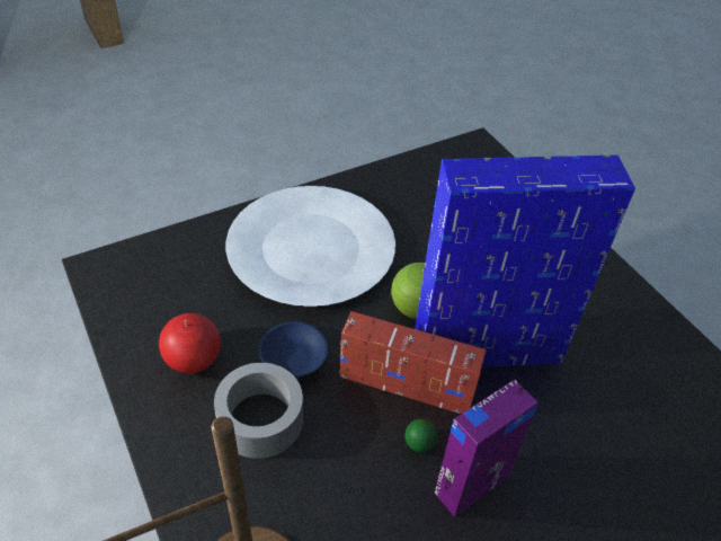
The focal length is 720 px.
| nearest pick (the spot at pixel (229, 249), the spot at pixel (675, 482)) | The spot at pixel (675, 482) |
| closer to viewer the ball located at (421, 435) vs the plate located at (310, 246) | The ball |
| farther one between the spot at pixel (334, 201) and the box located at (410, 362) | The spot at pixel (334, 201) |
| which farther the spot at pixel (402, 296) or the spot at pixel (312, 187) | The spot at pixel (312, 187) |
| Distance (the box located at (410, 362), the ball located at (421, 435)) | 87 millimetres |
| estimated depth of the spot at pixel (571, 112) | 2494 millimetres |
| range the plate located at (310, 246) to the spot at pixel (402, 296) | 198 millimetres |
